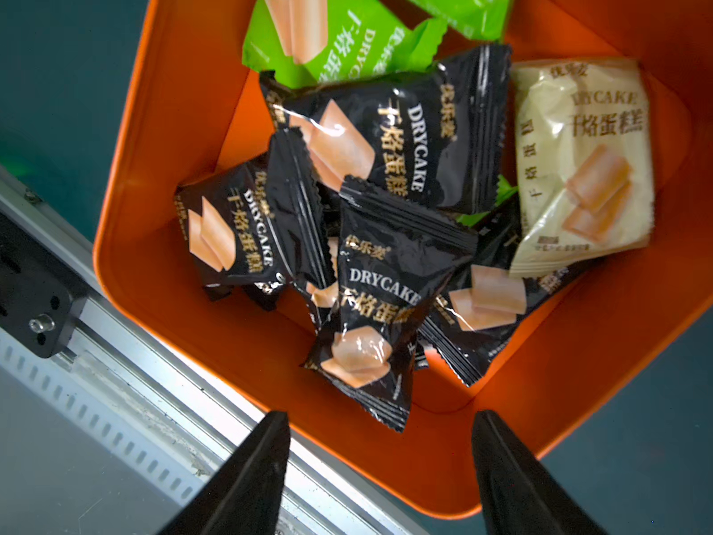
Forward distance along the tool axis, fingertips to the cookies at pixel [400, 286], in inches? Number only. 1.4
Report the horizontal and vertical correction that brings the gripper in line with the cookies at pixel [400, 286]. I need it in inches. 0.5 right and 1.2 up
